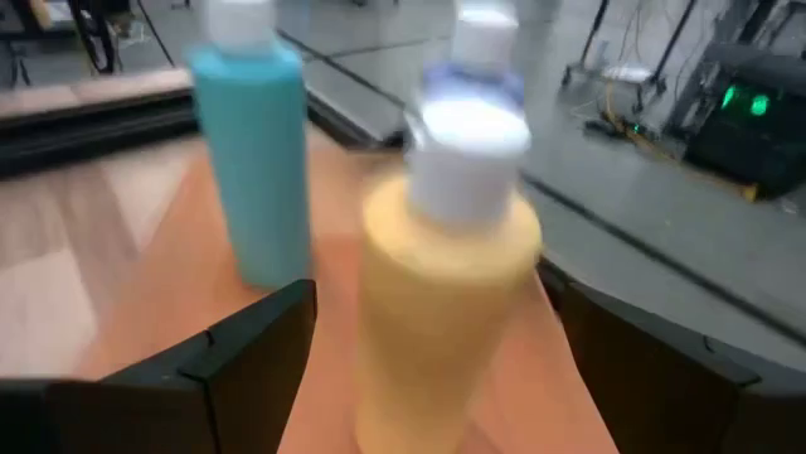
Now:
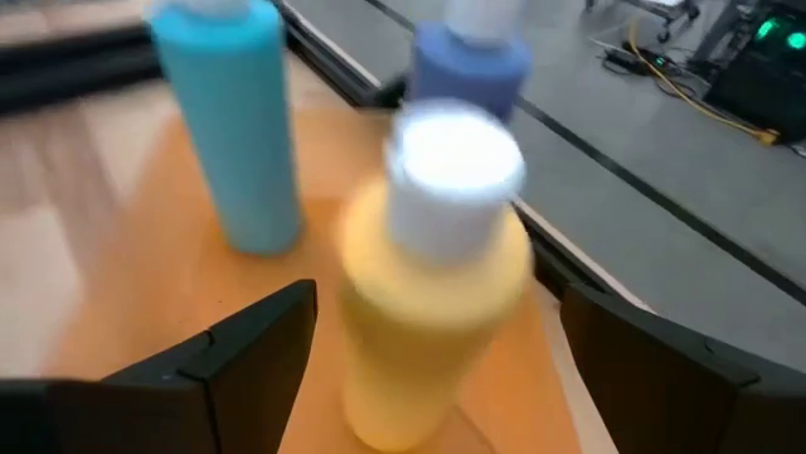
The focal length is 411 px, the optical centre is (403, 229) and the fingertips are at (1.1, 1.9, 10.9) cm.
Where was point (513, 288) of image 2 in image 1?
[524, 254]
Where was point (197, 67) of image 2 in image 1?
[227, 98]
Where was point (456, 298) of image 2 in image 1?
[477, 255]
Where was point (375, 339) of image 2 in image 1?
[396, 322]
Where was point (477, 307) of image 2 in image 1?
[495, 266]
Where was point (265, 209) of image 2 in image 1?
[280, 240]
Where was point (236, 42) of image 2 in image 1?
[263, 78]
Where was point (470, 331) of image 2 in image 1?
[492, 285]
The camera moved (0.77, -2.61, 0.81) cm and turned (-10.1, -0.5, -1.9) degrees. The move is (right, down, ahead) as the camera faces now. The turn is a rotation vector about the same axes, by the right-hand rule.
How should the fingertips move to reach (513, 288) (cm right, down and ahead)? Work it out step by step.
Match in image 1: (524, 254)
Lens distortion: small
With the camera's turn undone = (524, 254) rotated by (10.1, 0.5, 1.9) degrees = (529, 185)
Parallax in y = 185 − 288 = -103 px
Pixels from centre = 185 − 229 = -44 px
Depth = (focal length × move down − pixels from centre × move ahead) ÷ parallax = (411 × (-2.61) − (-44) × 0.81) ÷ (-103) = (-1072.71 − (-35.64)) ÷ (-103) = -1037.07 ÷ (-103) = 10.1 cm
Right of the camera = (x − centre x) × depth ÷ focal length = (513 − 403) × 10.1 ÷ 411 = 2.7 cm
Down from the camera = (y − centre y) × depth ÷ focal length = (288 − 229) × 10.1 ÷ 411 = 1.4 cm
Offset = (right, down, depth) − fingertips = (2.7, 1.4, 10.1) − (1.1, 1.9, 10.9) = (1.6, -0.5, -0.8) cm
Would the fingertips close on that exact spot? yes
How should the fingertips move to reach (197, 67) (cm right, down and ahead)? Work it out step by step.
Match in image 1: (227, 98)
Lens distortion: small
With the camera's turn undone = (227, 98) rotated by (10.1, 0.5, 1.9) degrees = (224, 7)
Parallax in y = 7 − 67 = -60 px
Pixels from centre = 7 − 229 = -222 px
Depth = (focal length × move down − pixels from centre × move ahead) ÷ parallax = (411 × (-2.61) − (-222) × 0.81) ÷ (-60) = (-1072.71 − (-179.82)) ÷ (-60) = -892.89 ÷ (-60) = 14.9 cm
Right of the camera = (x − centre x) × depth ÷ focal length = (197 − 403) × 14.9 ÷ 411 = -7.5 cm
Down from the camera = (y − centre y) × depth ÷ focal length = (67 − 229) × 14.9 ÷ 411 = -5.9 cm
Offset = (right, down, depth) − fingertips = (-7.5, -5.9, 14.9) − (1.1, 1.9, 10.9) = (-8.6, -7.8, 4.0) cm
Would the fingertips close on that exact spot? no
